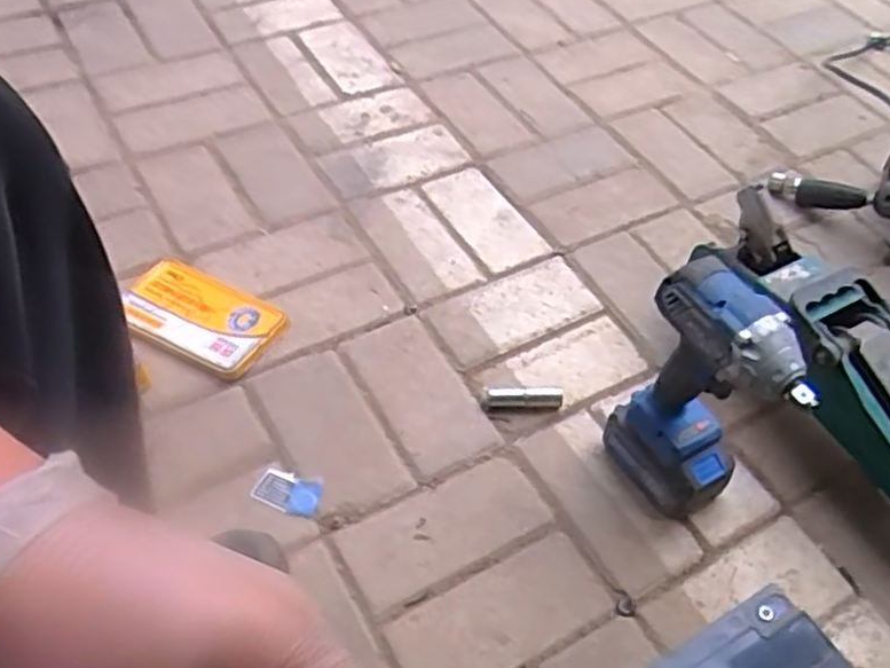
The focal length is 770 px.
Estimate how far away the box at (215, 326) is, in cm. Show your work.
Opposite edges: (130, 284), (265, 349)
Real size across the view: about 16.0 cm
Size in the image = sqrt((265 - 130)^2 + (349 - 284)^2) = 150 px
Distance from the camera = focal length * real size / size in the image = 770 * 16.0 / 150 = 82.1 cm
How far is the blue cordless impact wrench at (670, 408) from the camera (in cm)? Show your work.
Opposite edges: (615, 465), (788, 304)
Real size across the view: about 20.1 cm
Size in the image = sqrt((788 - 615)^2 + (465 - 304)^2) = 236 px
Distance from the camera = focal length * real size / size in the image = 770 * 20.1 / 236 = 65.6 cm
